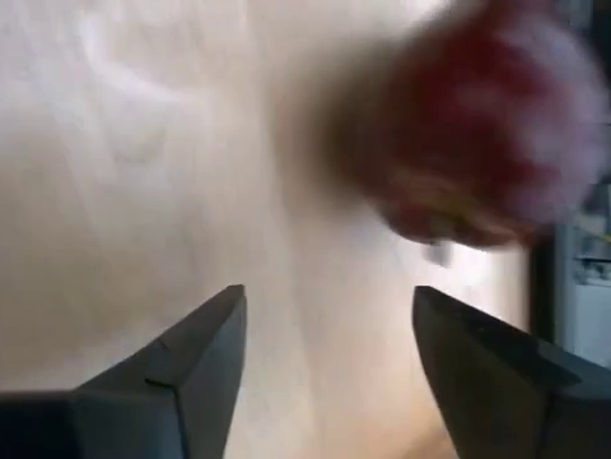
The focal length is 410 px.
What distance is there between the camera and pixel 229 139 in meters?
0.12

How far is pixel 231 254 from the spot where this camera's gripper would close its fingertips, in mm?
37

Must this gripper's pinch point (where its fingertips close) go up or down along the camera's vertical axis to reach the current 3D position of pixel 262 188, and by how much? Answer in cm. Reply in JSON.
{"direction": "up", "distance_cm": 3.2}

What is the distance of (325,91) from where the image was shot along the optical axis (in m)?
0.14

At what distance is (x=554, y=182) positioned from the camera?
11.2 centimetres

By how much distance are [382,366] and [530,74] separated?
124mm

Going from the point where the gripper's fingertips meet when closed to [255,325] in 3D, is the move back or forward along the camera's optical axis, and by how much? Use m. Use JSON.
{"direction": "forward", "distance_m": 0.027}

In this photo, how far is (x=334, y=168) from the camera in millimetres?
148

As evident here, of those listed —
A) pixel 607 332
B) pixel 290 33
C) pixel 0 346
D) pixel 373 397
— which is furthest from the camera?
pixel 607 332

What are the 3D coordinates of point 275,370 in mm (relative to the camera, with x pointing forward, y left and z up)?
(144, 11, -49)

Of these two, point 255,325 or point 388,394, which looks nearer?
point 255,325

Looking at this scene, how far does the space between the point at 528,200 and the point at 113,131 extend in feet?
0.36

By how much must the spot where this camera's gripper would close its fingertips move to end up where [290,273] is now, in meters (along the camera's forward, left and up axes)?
(0.033, 0.012, 0.004)

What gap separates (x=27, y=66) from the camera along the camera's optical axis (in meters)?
0.09

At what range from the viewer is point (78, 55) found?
0.314 feet

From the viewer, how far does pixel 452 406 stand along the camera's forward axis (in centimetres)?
8.1

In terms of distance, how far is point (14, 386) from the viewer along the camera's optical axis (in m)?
0.10

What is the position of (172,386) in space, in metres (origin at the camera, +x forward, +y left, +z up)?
(0.057, 0.019, -0.022)

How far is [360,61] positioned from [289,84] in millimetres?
33

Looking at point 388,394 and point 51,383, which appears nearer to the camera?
point 51,383

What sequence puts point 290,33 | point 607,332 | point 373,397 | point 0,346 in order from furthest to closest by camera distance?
point 607,332 → point 373,397 → point 290,33 → point 0,346

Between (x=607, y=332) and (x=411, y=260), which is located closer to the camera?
(x=411, y=260)

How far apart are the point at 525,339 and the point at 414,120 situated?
65 mm

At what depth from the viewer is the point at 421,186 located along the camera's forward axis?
0.12 metres

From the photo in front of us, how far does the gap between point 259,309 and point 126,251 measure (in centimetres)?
4.7

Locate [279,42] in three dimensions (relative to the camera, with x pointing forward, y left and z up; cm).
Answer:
(12.8, 0.8, 5.8)

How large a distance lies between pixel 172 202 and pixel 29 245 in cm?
3.6
